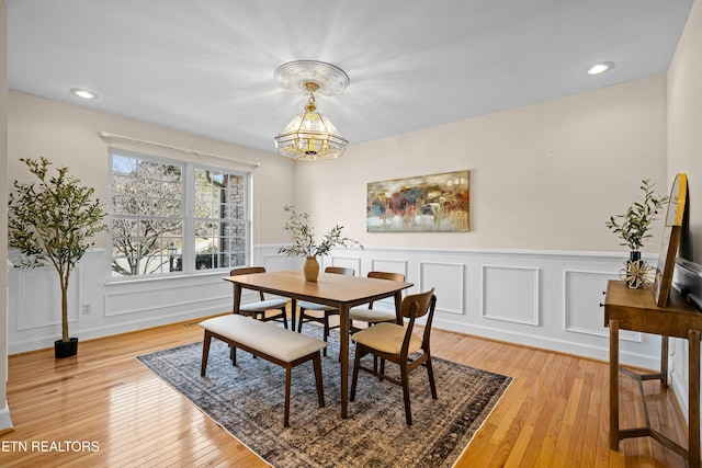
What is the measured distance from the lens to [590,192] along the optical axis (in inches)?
122

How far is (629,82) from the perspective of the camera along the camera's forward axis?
2.91 meters

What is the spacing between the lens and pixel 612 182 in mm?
3000

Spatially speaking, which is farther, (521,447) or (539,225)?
(539,225)

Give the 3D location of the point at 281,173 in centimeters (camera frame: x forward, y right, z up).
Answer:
(559, -123, 106)

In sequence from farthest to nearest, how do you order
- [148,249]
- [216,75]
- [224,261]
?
[224,261] > [148,249] > [216,75]

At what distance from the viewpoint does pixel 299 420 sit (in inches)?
81.2

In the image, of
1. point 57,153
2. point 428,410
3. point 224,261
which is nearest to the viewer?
point 428,410

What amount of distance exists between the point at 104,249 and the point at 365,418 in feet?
11.6

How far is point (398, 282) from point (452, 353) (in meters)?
1.02

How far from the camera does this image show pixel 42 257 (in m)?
3.13

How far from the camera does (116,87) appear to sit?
9.96ft

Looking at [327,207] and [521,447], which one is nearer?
[521,447]

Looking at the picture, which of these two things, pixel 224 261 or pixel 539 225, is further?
pixel 224 261

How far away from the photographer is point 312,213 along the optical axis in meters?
5.55

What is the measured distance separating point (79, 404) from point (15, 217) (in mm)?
2132

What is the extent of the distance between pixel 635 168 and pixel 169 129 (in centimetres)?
523

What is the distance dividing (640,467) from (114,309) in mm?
4783

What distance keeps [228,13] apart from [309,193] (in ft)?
11.9

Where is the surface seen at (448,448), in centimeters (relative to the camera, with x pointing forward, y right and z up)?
(179, 55, -121)

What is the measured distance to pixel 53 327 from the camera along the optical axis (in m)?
3.33

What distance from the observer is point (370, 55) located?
2457mm

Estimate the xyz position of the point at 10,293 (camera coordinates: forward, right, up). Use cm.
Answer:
(309, -331, -58)
